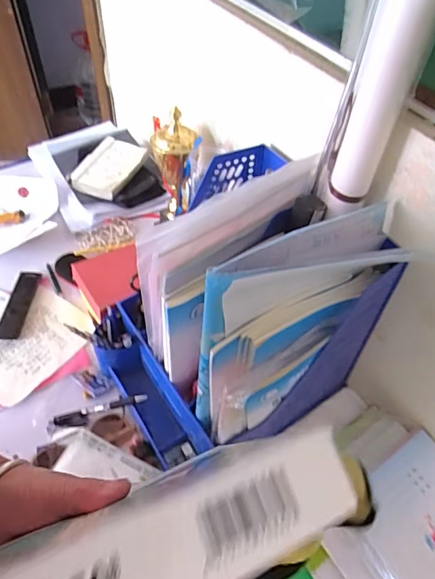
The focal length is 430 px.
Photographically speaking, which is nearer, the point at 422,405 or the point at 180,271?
the point at 180,271

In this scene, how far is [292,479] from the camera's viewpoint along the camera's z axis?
0.167 meters

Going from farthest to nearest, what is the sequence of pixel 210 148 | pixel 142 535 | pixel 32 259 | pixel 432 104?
pixel 32 259, pixel 210 148, pixel 432 104, pixel 142 535

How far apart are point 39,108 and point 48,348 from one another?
1260 millimetres

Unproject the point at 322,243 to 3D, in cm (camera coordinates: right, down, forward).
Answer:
(10.9, -5.0, 44.1)

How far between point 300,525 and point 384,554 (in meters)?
0.420

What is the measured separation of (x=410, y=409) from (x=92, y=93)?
1.776m

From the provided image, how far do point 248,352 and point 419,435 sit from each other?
0.297 metres

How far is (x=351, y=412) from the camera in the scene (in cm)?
66.4

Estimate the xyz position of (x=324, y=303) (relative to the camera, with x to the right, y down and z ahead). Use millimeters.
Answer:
(117, 13, 467)

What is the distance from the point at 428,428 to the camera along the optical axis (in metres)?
0.556

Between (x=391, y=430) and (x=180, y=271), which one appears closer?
(x=180, y=271)

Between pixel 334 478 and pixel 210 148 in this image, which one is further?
pixel 210 148

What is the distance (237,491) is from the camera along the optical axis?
0.532ft

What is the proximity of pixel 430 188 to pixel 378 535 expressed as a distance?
38.8 centimetres

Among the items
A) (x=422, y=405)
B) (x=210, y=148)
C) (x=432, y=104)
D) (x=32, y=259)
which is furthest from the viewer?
(x=32, y=259)

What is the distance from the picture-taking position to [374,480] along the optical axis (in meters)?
0.545

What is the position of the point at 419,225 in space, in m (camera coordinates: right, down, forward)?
(0.216, -0.069, 0.441)

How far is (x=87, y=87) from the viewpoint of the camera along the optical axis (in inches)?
71.28

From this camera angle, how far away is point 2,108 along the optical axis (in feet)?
5.253

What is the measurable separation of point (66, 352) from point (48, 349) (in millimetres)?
29

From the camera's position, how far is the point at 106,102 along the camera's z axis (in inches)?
42.23

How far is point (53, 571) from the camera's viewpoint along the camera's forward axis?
14.6 centimetres
